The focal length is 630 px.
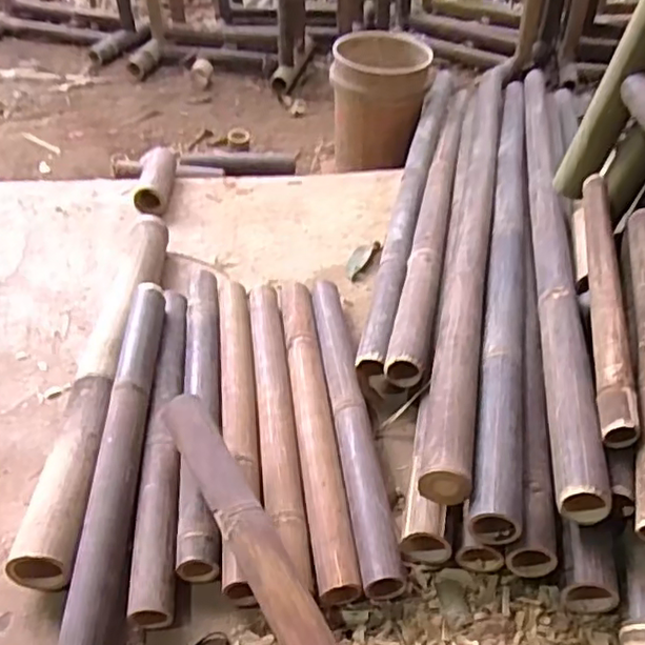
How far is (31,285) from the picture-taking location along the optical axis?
1321 millimetres

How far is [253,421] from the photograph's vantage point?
94.1cm

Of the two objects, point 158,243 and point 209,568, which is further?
point 158,243

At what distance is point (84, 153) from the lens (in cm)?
233.3

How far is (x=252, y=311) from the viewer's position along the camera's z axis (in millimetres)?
1175

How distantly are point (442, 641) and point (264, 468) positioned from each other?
1.119 feet

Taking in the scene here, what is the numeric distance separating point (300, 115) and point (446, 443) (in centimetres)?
195.8

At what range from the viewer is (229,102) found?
267.1 cm

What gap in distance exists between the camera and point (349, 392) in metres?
0.96

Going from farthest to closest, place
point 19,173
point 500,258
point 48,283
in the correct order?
point 19,173
point 48,283
point 500,258

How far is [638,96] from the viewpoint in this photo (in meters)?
1.13

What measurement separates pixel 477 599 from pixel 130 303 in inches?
29.26

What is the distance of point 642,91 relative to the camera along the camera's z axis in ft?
3.70

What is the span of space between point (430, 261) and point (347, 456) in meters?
0.46

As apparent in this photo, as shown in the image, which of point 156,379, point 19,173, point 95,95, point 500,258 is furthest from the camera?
point 95,95

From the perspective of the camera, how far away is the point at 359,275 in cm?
132.5

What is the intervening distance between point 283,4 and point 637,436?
228.9cm

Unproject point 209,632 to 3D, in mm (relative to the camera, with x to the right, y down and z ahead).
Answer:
(-136, 375, 713)

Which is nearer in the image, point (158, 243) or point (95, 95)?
point (158, 243)

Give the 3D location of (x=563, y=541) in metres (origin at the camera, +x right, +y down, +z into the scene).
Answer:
(0.304, 0.275, 0.742)

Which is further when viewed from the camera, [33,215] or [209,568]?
[33,215]

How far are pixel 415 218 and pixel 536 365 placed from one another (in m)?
0.53

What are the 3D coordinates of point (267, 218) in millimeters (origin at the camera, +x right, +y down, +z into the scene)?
(-123, -227, 1562)
